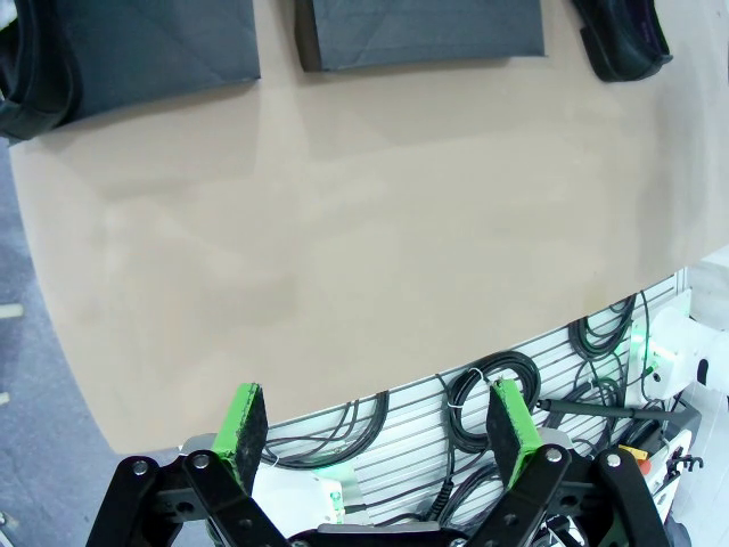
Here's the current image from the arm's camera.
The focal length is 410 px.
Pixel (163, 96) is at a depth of 0.253 meters.
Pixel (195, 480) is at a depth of 0.081 meters.
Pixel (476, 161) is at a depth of 0.390 meters.
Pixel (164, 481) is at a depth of 0.085 meters.
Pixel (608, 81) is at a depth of 0.401 meters.
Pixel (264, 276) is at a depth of 0.362 meters.
